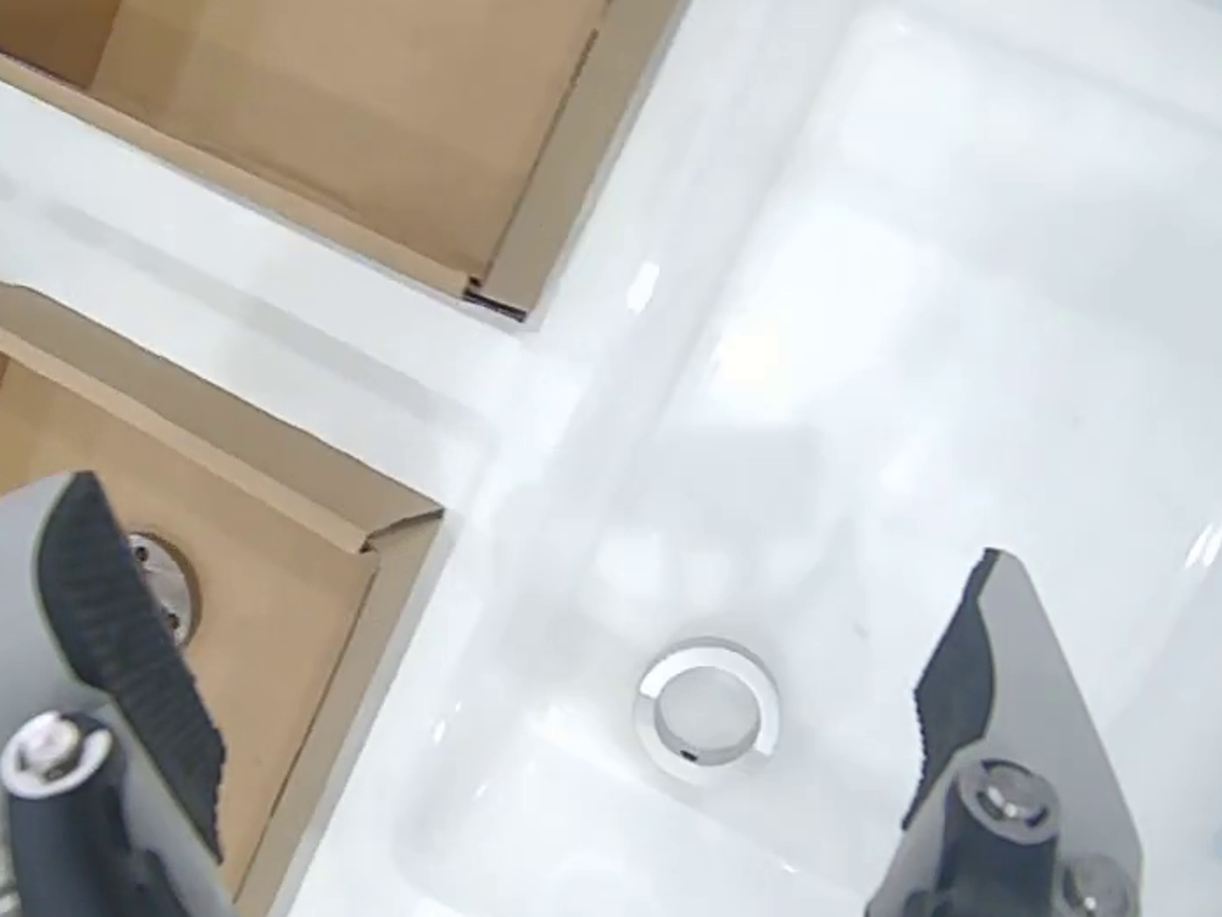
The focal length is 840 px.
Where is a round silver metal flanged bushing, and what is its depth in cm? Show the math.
Location: (703, 707)
Endpoints: (708, 639), (708, 784)
Span in the image = 784 - 639 = 145 px
Real span ~ 5.1 cm
Distance = focal length * real span / span in the image = 840 * 5.1 / 145 = 29.5 cm
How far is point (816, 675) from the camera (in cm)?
28.8
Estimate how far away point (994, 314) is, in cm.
26.2
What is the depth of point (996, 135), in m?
0.256
